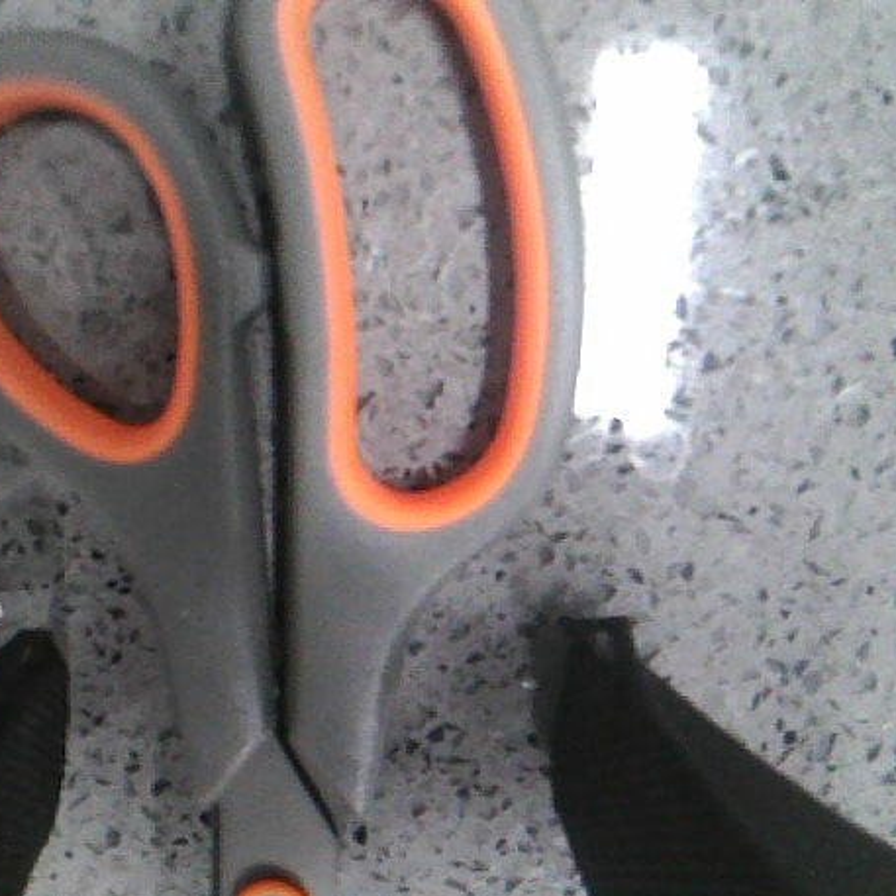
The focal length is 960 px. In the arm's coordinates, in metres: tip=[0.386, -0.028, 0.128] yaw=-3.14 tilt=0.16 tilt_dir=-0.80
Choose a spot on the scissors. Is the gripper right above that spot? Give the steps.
Scissors: pixel (283, 657)
Going straight down, the gripper lands at: (314, 700)
Error right in the image ≈ -0.005 m
Error up in the image ≈ 0.004 m
Image right, in the arm's axes = (cos(yaw), sin(yaw)) = (cos(-3.14), sin(-3.14)) = (-1.000, -0.002)
Image up, in the arm's axes = (-sin(yaw), cos(yaw)) = (0.002, -1.000)
Move = error right · image right + error up · image up = -0.005 · (-1.000, -0.002) + 0.004 · (0.002, -1.000) = (0.005, -0.004) m
New position = tip + move = (0.386, -0.028) + (0.005, -0.004) = (0.391, -0.032) m
Length of the move = √(0.005² + (-0.004)²) = 0.006 m
Lined up (within 0.02 m)? 0.006 < 0.02, so yes
